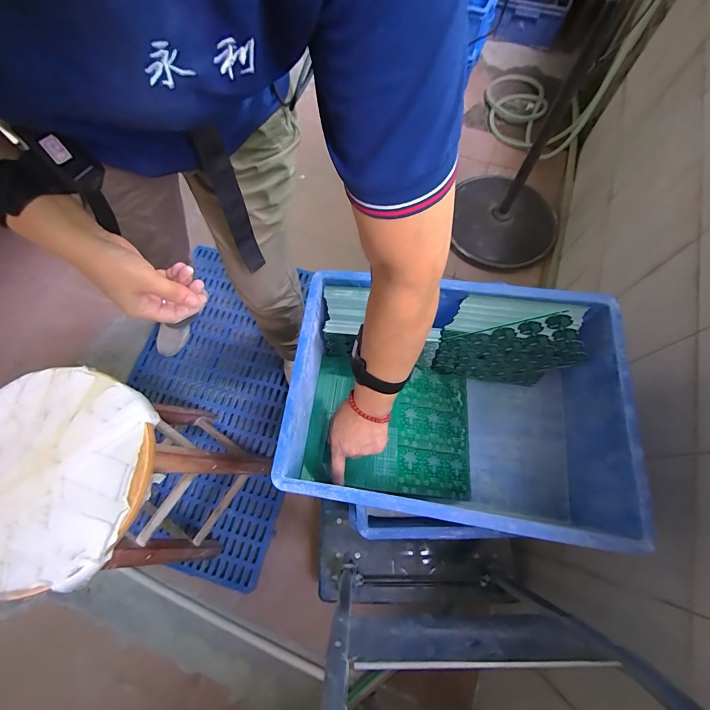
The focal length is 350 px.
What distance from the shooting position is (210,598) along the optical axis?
3.110ft

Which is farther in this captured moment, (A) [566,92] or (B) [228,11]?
(A) [566,92]

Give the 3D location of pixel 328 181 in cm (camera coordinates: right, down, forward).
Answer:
(-10.4, -67.7, 136.9)

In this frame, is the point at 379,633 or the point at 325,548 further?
the point at 325,548

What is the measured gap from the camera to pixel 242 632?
90.8cm

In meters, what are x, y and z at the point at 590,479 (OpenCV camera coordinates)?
(0.356, 0.189, 0.531)

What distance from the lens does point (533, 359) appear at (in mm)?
575

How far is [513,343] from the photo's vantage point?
550 mm

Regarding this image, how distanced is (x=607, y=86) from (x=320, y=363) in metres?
1.806

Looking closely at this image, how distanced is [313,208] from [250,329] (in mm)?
555

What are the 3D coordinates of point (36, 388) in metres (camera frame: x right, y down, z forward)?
(-0.456, 0.048, 0.503)

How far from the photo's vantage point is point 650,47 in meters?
1.250

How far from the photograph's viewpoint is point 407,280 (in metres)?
0.310

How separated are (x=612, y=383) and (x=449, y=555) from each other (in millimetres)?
606

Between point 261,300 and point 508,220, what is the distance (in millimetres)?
1067

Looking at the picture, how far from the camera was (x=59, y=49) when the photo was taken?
177 mm

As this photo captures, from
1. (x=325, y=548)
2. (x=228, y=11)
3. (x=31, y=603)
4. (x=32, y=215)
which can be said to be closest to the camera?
(x=228, y=11)

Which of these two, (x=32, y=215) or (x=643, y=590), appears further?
(x=643, y=590)

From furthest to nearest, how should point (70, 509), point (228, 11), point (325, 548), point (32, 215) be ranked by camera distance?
point (325, 548)
point (70, 509)
point (32, 215)
point (228, 11)

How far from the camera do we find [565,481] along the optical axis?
22.95 inches

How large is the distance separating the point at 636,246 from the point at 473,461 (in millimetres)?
692

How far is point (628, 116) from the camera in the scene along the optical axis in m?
1.209

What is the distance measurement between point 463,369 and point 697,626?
0.429 meters
